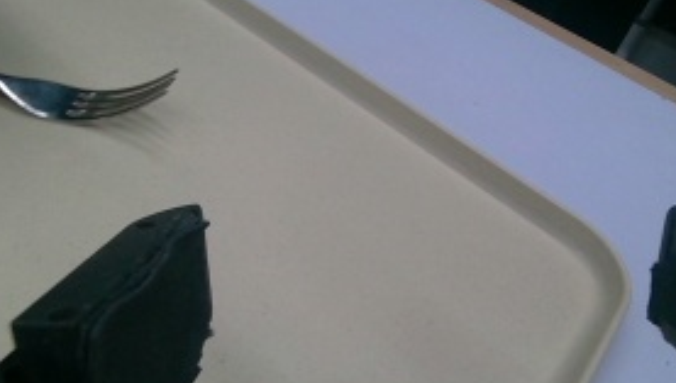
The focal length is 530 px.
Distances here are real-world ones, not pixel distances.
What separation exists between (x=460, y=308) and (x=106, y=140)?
149 millimetres

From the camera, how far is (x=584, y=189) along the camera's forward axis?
0.869 ft

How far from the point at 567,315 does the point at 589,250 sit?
0.036m

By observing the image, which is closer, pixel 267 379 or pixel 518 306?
pixel 267 379

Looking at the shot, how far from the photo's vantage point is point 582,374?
16.2cm

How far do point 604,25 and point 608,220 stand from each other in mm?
1569

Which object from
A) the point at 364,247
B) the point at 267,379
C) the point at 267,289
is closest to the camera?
the point at 267,379

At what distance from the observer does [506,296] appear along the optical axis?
0.195 m

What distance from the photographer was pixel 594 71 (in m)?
0.380

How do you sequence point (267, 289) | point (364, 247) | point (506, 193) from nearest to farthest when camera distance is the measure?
point (267, 289) < point (364, 247) < point (506, 193)

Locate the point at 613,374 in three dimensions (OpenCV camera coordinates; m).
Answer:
(0.098, 0.065, 0.180)

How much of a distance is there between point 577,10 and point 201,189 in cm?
170.3

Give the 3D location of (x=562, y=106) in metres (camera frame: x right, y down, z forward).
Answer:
(0.143, -0.055, 0.327)

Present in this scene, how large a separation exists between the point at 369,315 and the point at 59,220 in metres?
0.106

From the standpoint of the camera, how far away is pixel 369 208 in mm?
217

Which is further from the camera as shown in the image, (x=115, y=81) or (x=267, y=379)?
(x=115, y=81)

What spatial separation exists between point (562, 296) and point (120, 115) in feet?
0.631

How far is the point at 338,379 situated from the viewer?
159 mm

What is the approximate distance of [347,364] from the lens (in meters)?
0.163

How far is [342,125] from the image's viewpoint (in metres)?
0.255

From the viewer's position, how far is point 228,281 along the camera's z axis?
17.7 centimetres

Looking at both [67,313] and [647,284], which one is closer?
[67,313]

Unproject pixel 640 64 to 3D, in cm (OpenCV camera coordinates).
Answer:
(91.8, -38.6, 153.2)
